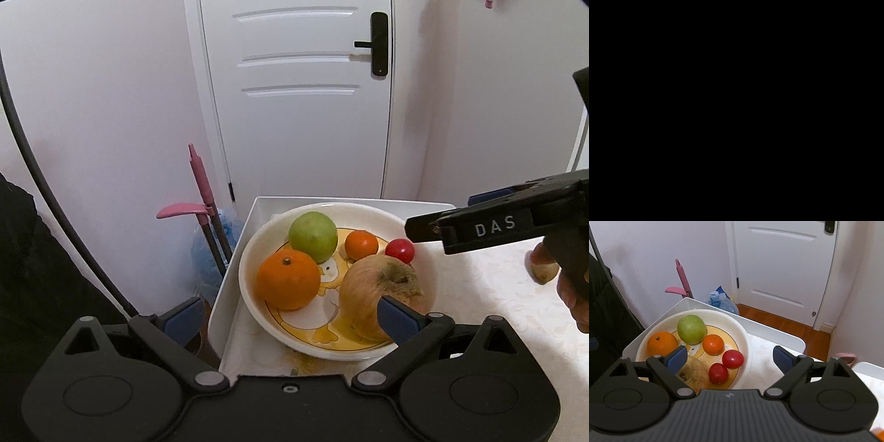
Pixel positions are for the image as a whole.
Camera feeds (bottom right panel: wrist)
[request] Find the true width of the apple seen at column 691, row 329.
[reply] 51 mm.
